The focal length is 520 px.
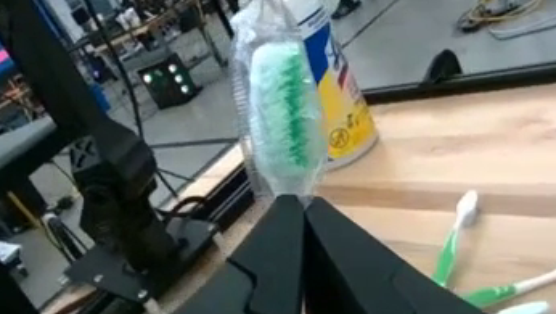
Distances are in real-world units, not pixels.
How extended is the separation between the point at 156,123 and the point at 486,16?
10.374ft

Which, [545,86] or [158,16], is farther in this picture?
[158,16]

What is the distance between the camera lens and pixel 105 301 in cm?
58.2

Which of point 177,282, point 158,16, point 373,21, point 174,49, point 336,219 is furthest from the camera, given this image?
point 174,49

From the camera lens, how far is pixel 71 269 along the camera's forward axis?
675mm

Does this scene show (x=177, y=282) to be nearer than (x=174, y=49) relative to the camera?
Yes

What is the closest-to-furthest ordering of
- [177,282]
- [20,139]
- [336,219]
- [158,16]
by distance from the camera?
[336,219] → [177,282] → [20,139] → [158,16]

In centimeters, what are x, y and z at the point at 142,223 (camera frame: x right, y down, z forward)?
(-14.9, 7.1, 56.6)

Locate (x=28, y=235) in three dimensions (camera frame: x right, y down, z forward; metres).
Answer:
(-1.876, 0.590, 3.839)

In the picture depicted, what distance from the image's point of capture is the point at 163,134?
4722 mm

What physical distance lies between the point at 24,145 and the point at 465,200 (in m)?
0.849

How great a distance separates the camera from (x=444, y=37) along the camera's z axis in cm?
359.5

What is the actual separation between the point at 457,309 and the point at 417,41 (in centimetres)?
393.8

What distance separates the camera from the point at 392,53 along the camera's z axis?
3.769 meters

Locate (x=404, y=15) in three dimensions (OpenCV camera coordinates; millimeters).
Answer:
(1086, -1226, 4495)

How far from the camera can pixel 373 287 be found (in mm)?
69

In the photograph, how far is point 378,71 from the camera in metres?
3.580

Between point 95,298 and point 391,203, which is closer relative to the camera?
point 391,203

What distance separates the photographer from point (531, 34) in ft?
9.905

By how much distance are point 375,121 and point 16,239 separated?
12.185ft

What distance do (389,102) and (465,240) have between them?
34.6cm

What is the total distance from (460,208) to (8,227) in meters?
3.942

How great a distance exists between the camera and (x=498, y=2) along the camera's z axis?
368.2 centimetres
